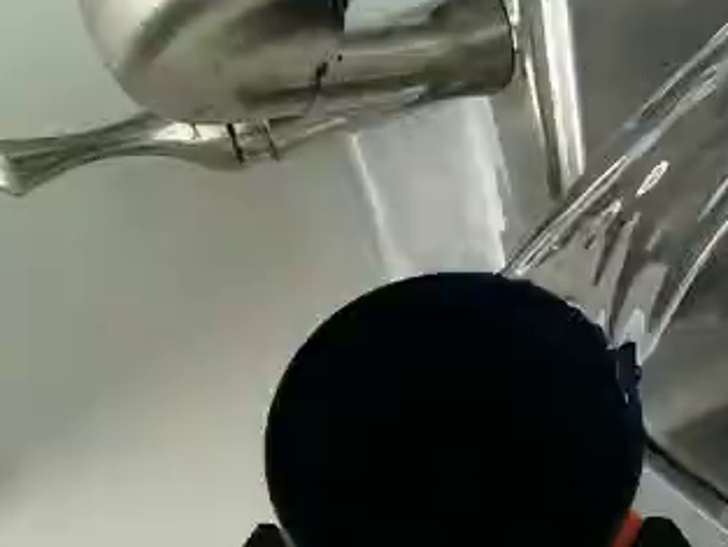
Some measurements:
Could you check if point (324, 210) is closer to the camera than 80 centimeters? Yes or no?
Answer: Yes.
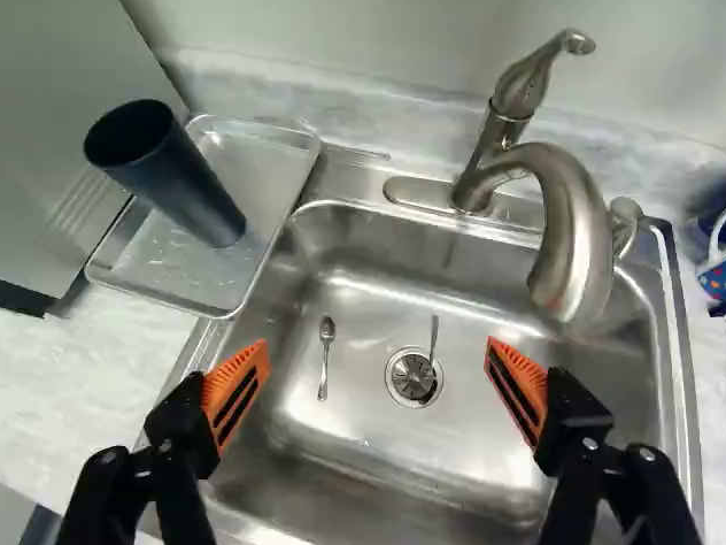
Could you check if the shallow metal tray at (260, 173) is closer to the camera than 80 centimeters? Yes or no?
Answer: Yes.
